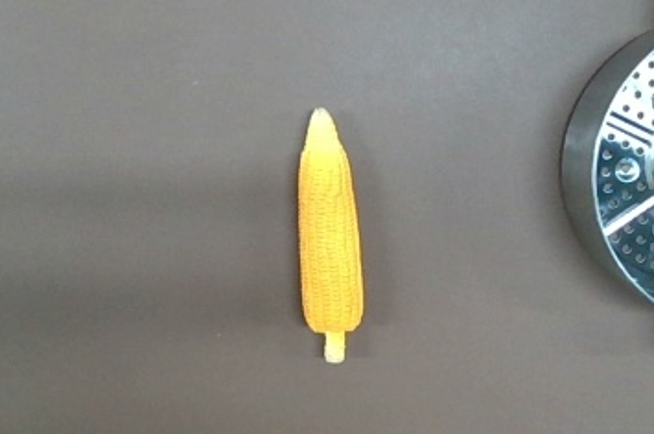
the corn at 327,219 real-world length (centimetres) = 21
